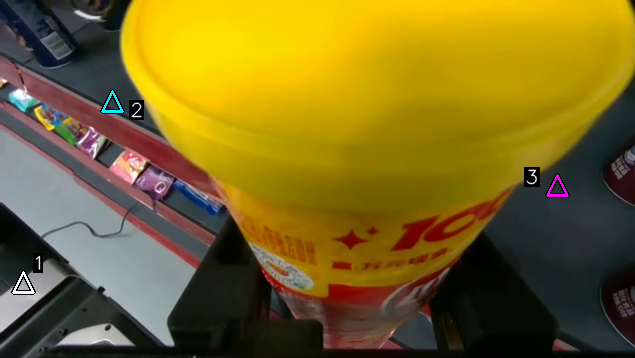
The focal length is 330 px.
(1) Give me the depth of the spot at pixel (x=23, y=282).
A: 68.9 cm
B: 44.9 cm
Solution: B
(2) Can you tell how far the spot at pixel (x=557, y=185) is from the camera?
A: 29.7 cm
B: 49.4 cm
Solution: A
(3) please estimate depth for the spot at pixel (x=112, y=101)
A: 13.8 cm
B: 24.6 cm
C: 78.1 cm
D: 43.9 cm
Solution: D
